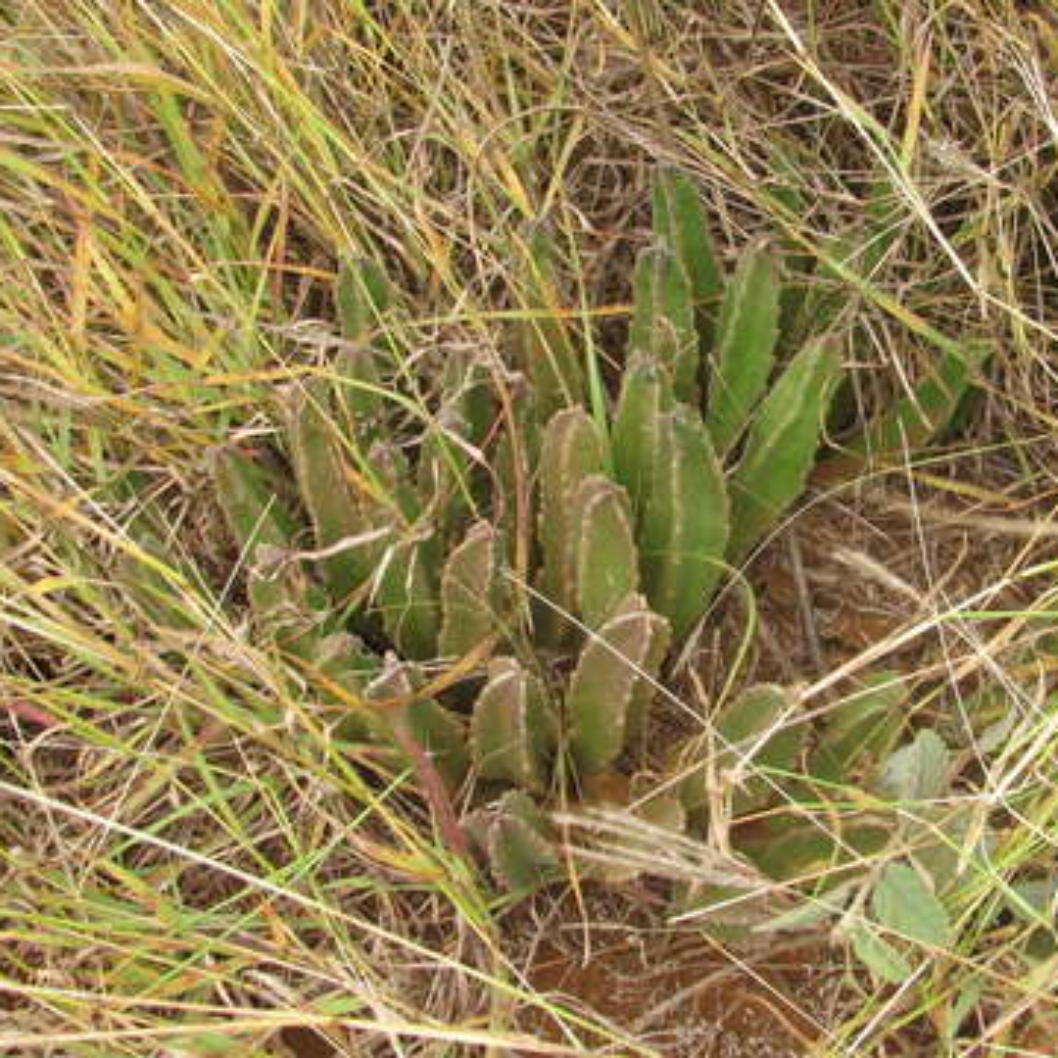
[request] check: width of the clump of succulent stems at (562,571) < 0.7 metres?
a. No
b. Yes
[reply] b.
[request] what is distance of the clump of succulent stems at (562,571) to the camera
a. 1.35 metres
b. 2.37 metres
c. 0.77 metres
[reply] a.
